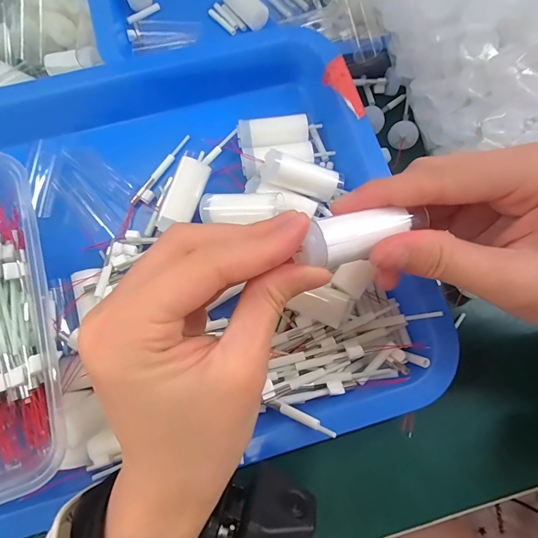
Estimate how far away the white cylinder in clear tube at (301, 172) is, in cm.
22.7
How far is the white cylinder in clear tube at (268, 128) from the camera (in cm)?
24.6
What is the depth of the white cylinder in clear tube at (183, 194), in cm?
22.3
